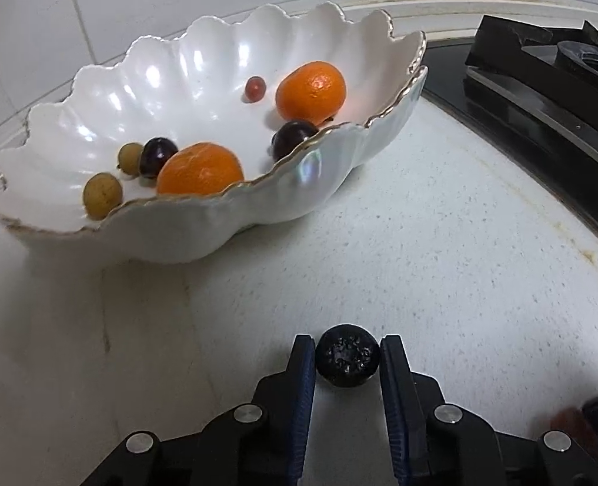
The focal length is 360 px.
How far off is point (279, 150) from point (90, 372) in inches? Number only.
5.9
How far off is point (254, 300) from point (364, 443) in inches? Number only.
3.1
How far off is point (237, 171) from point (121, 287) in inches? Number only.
3.5
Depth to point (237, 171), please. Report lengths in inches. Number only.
6.8
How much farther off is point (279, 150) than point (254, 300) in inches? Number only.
1.2
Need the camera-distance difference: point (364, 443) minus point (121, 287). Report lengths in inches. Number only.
-2.6
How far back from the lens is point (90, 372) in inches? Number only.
5.8
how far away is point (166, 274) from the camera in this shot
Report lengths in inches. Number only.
7.1
